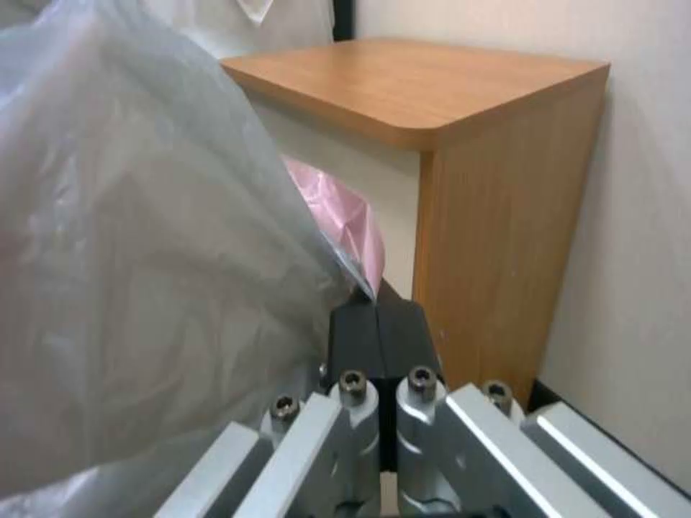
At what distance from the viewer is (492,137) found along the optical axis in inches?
11.74

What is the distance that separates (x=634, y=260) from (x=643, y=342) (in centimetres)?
8.8

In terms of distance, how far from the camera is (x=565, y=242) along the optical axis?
1.653 ft

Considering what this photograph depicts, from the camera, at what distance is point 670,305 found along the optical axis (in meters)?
0.435

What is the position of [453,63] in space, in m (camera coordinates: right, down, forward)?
(0.131, -0.179, 0.422)

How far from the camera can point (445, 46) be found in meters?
0.550

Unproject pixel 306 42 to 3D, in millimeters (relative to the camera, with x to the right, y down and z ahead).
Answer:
(-74, -317, 676)

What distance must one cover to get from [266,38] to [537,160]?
1.547ft

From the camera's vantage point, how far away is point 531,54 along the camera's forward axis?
48.2 centimetres

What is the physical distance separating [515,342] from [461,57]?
306 mm

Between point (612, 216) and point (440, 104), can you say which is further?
point (612, 216)

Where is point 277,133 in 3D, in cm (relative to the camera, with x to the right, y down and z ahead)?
(-8.2, -11.7, 42.7)

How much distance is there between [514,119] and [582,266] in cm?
29.6

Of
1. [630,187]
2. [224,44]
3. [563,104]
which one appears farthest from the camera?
[224,44]

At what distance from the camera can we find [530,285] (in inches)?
18.38

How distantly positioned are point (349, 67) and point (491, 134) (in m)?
0.190

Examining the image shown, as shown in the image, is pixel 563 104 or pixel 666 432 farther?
pixel 666 432

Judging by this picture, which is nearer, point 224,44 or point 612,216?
point 612,216

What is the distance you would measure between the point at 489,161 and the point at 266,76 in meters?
0.249

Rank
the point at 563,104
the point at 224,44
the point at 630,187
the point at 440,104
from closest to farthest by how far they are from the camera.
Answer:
the point at 440,104
the point at 563,104
the point at 630,187
the point at 224,44

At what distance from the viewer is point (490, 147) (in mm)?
301

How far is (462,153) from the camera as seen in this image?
0.277m

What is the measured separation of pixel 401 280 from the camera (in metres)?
0.318
